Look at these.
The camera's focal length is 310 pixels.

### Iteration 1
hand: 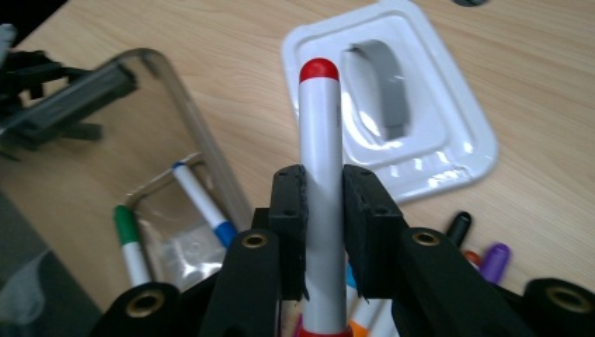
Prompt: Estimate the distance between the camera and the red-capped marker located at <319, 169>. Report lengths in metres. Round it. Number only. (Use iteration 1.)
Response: 0.10


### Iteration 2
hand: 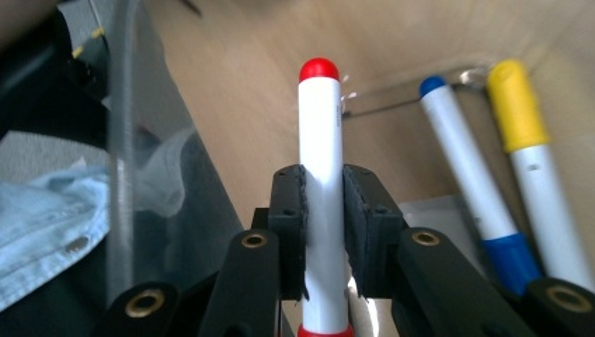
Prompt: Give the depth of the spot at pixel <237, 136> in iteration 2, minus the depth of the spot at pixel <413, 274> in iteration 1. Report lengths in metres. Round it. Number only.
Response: 0.17

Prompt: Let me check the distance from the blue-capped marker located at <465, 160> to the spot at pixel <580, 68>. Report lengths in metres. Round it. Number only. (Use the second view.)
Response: 0.08


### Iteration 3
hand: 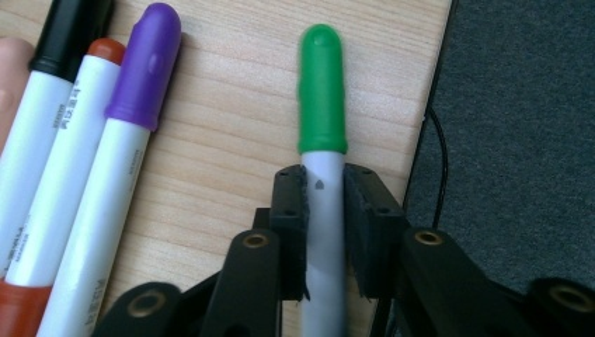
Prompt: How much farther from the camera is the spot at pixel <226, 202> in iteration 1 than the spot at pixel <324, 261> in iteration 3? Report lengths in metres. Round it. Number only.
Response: 0.09


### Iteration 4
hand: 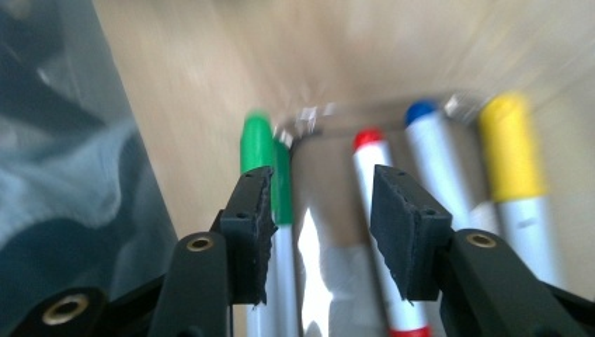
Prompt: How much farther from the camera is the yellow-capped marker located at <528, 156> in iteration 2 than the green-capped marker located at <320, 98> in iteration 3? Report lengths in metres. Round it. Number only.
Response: 0.06


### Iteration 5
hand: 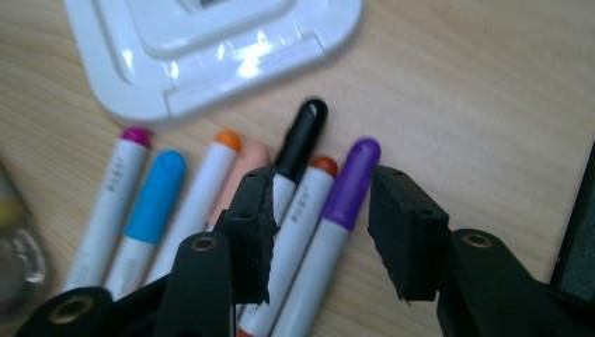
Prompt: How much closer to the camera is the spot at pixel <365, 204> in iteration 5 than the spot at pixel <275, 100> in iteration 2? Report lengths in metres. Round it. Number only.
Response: 0.06

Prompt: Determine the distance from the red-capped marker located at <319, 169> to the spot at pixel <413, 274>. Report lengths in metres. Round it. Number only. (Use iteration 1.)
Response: 0.05


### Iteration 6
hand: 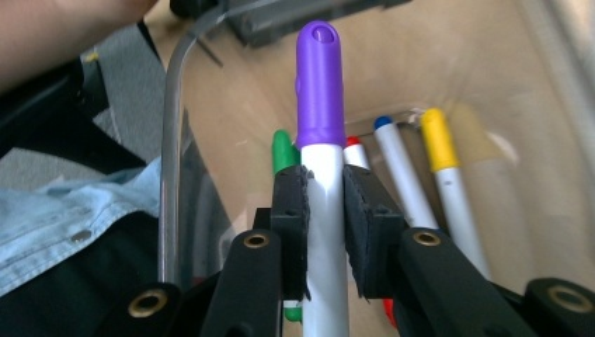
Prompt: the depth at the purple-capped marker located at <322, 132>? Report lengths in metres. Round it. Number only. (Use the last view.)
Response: 0.10

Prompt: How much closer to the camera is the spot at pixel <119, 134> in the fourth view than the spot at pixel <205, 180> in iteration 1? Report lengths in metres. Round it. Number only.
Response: 0.12

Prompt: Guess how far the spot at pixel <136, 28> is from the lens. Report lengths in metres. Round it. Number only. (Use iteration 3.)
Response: 0.11

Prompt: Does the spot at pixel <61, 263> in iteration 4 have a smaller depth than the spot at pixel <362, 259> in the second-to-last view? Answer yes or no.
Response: no

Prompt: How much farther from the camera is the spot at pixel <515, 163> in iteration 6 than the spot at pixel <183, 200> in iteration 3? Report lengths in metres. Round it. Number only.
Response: 0.09

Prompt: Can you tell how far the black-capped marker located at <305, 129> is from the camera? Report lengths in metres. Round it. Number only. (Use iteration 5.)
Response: 0.16

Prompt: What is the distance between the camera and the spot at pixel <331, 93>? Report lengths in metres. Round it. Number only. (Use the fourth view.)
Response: 0.17

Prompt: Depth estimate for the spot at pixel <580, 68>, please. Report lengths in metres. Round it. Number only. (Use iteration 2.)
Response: 0.16

